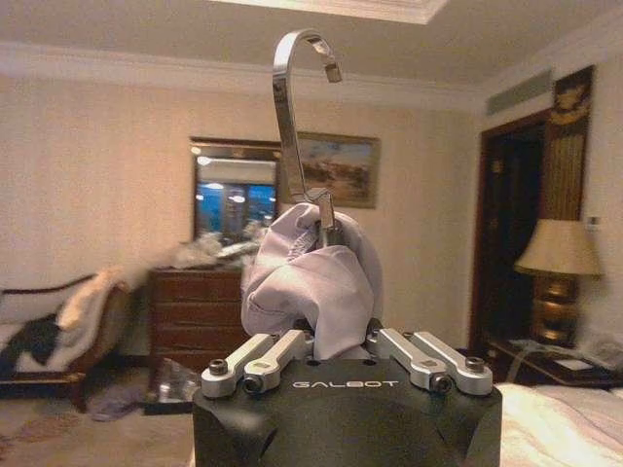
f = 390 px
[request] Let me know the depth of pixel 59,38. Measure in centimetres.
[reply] It's about 279 cm away.
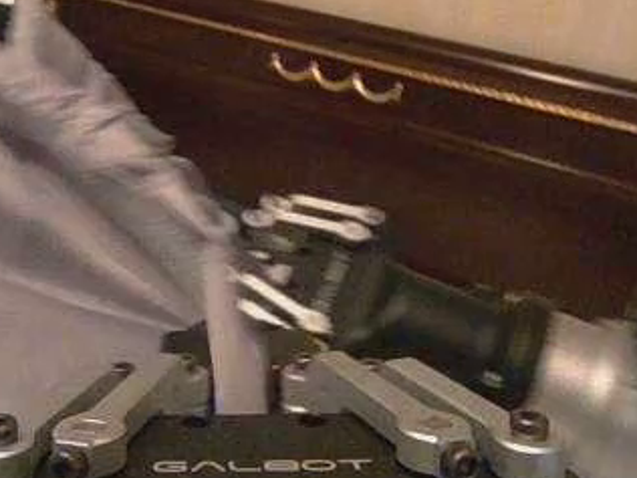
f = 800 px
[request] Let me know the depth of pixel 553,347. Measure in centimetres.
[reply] It's about 34 cm away.
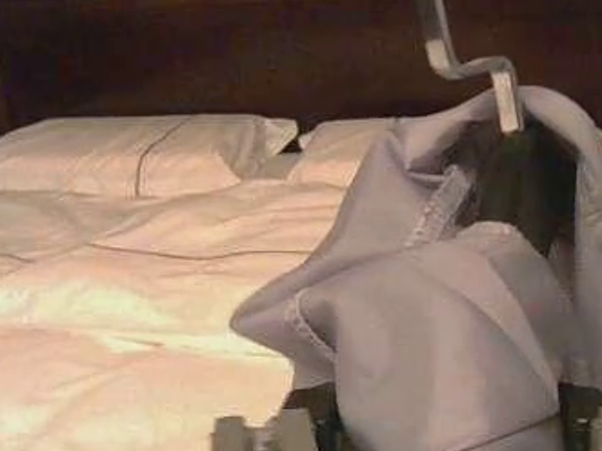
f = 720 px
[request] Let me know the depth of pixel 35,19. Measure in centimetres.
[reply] It's about 212 cm away.
